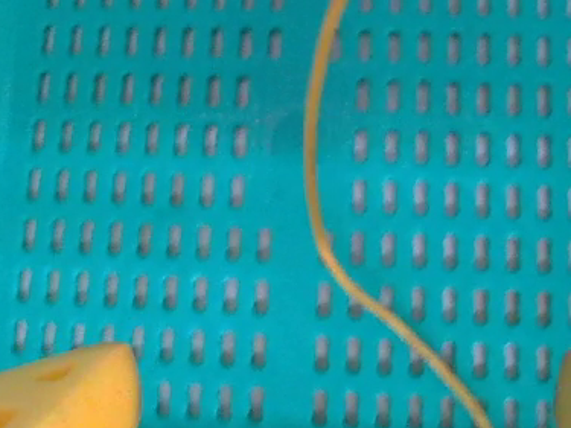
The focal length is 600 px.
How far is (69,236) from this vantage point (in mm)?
186

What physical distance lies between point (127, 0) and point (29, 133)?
5.0 cm

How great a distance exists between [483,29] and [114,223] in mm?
124

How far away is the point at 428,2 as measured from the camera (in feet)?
0.574

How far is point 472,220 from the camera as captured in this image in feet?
0.556

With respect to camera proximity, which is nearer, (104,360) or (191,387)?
(104,360)

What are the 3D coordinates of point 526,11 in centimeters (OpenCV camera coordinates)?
(7.2, -6.0, 16.8)

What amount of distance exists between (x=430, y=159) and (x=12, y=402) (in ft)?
0.414

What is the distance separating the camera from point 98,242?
18.4 cm

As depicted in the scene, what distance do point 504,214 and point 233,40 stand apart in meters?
0.096

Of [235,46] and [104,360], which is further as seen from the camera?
[235,46]

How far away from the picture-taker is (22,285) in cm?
18.9

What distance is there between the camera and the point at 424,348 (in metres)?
0.168

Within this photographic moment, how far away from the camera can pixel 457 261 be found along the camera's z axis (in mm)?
170

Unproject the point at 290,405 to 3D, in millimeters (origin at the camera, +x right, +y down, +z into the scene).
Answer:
(2, 54, 175)

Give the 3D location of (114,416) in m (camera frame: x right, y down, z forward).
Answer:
(-0.025, 0.029, 0.092)

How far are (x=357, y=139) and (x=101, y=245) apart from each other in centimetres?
8.2

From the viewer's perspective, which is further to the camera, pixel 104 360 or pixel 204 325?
pixel 204 325

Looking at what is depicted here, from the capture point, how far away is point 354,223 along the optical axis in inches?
6.85

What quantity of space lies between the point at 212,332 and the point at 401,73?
93 mm

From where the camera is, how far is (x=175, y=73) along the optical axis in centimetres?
18.3
